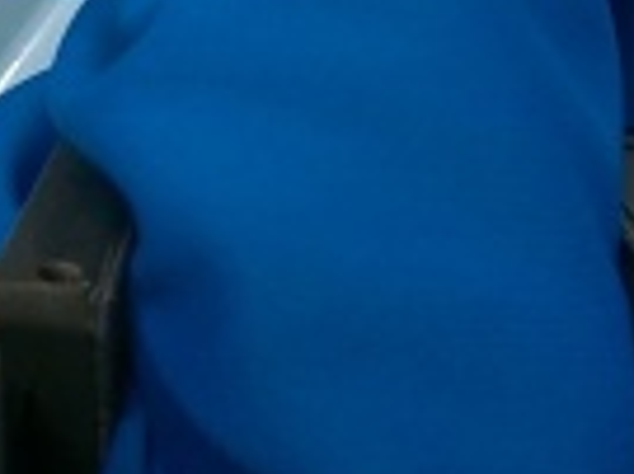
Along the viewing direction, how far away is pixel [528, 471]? 0.067m
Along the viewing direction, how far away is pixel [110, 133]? 0.076m
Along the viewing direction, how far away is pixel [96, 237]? 0.076m
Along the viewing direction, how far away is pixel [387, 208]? 0.070m
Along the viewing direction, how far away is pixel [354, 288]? 0.069m
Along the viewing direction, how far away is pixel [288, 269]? 0.068m
